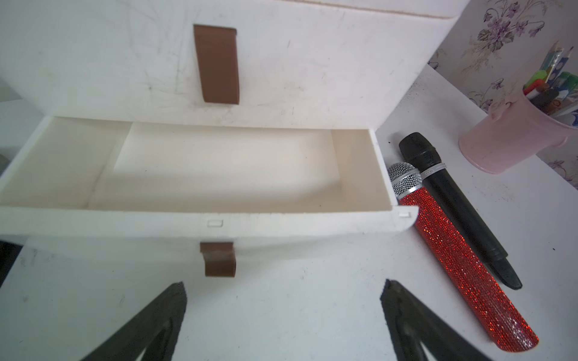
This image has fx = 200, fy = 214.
To reach the red mic located at x=459, y=259, the hand has to go right.
Measured against the claw, the black mic located at x=453, y=203 lies right.
To be level with the black mic located at x=453, y=203, the gripper must still advance 18.6 cm.
Centering the tool tip on the drawer located at x=281, y=218 calls for a sideways translation of 0.3 cm to the left.
To bring the jaws onto the drawer located at x=281, y=218 vertically in the wrist view, the gripper should travel 0.9 cm up.
Projected onto the approach axis, the distance from the fingertips to the drawer located at x=281, y=218 comes to 4.1 cm.
